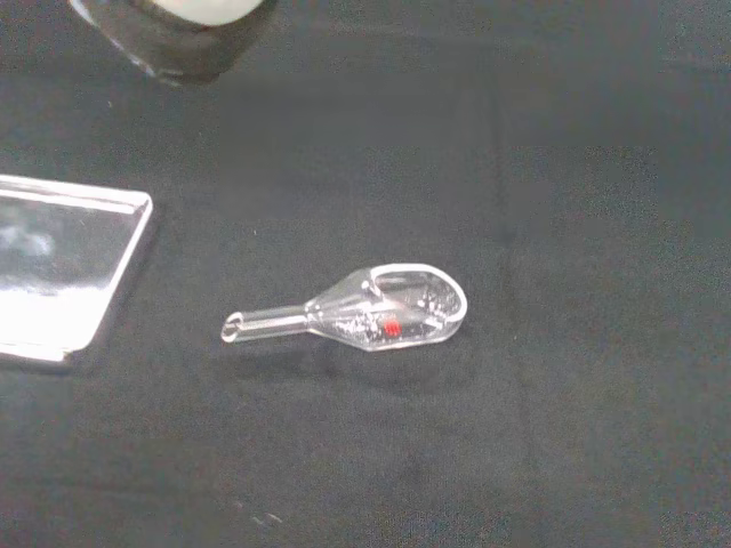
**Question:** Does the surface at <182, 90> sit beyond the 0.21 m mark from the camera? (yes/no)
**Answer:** yes

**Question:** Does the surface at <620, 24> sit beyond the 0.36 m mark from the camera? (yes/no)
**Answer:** yes

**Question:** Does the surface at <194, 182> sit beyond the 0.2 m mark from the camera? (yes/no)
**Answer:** yes

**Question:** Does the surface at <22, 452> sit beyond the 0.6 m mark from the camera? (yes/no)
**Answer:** no

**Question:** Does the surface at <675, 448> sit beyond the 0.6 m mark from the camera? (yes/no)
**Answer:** no

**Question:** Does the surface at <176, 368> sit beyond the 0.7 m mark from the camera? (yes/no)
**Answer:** no

